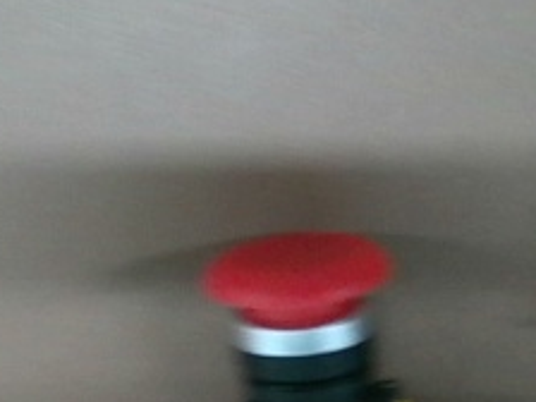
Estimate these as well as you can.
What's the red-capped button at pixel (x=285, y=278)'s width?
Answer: about 3.7 cm
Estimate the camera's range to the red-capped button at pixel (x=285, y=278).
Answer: about 18.6 cm
